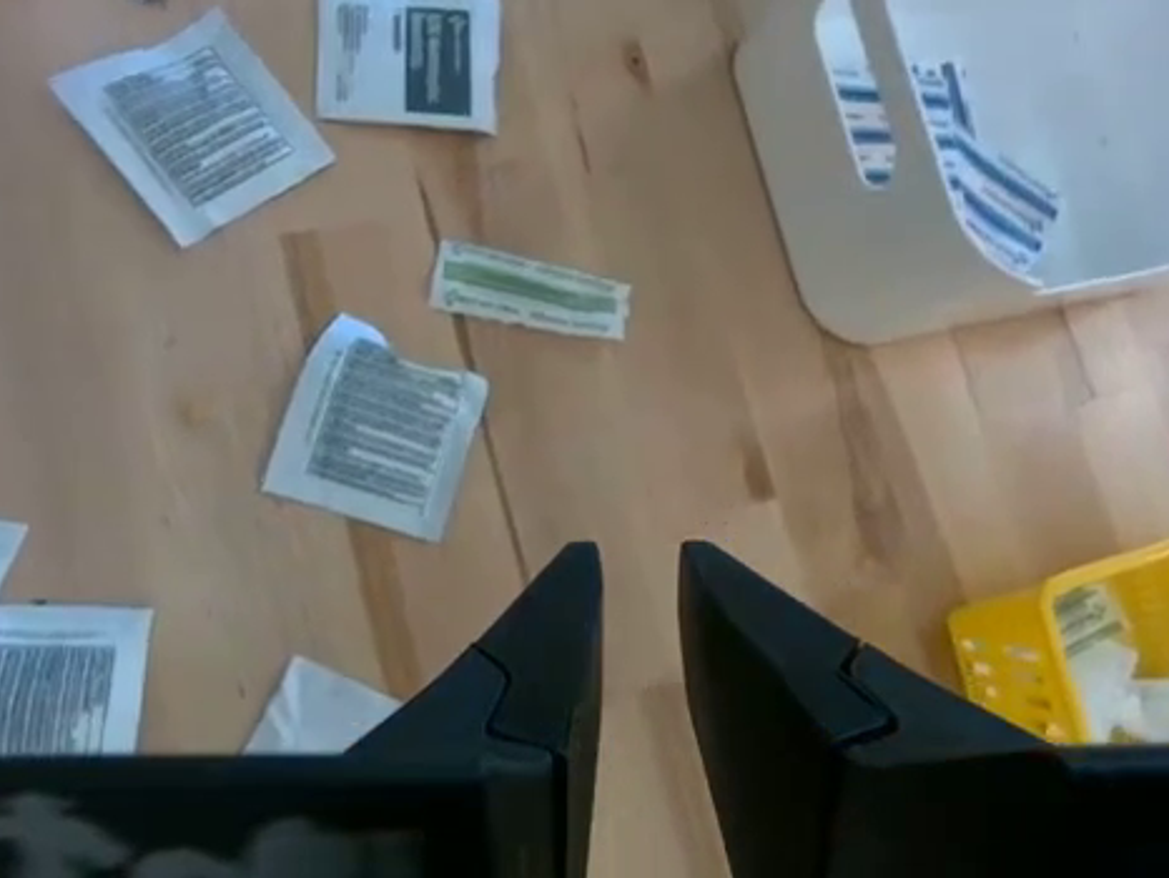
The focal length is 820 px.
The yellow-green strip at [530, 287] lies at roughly 25.2 cm from the camera.
